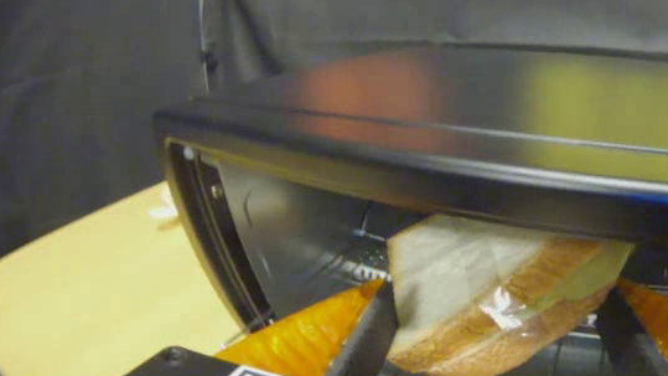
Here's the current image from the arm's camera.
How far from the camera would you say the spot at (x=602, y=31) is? Around 387 mm.
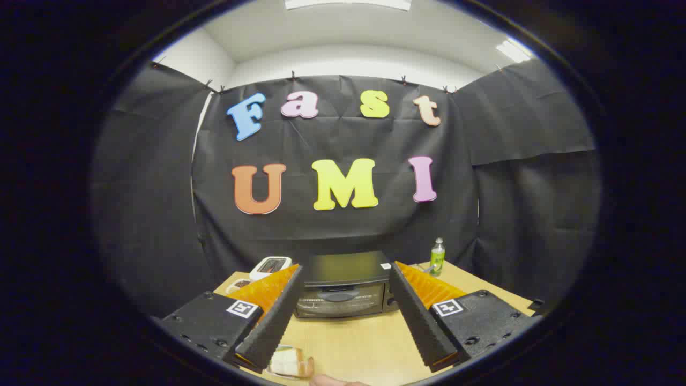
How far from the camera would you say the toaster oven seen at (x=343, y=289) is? Around 399 mm.
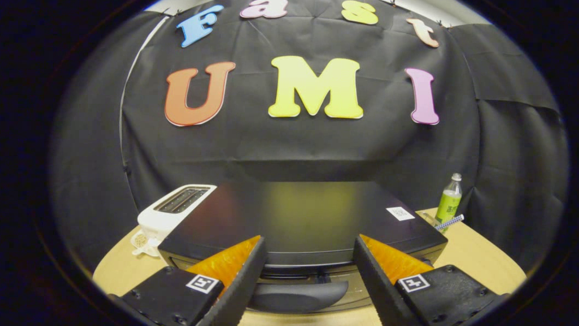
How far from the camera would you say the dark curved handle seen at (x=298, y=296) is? Around 94 mm.
